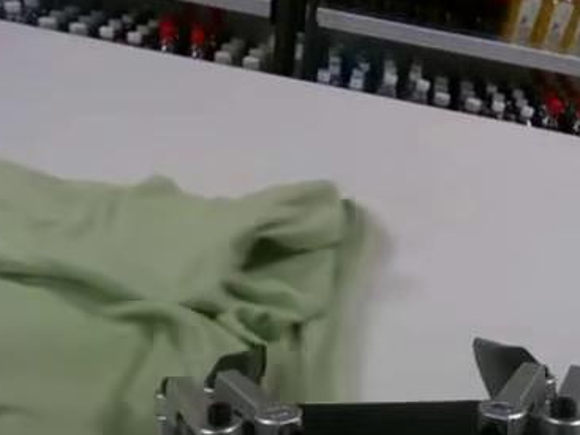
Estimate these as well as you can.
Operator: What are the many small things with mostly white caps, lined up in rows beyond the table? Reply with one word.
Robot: Bottles
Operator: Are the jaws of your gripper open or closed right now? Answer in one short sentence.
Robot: The jaws are open.
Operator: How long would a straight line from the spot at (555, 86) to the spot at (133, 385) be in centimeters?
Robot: 141.0
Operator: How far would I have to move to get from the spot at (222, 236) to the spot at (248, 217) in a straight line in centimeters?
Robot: 2.4
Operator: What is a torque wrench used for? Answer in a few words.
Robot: Tightening fasteners to a set torque
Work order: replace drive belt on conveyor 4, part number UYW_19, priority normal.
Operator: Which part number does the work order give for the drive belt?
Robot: UYW_19
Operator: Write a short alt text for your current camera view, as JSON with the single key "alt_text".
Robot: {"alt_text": "A rumpled green fabric item on a white table, with a gripper in the foreground and stocked shelves behind"}
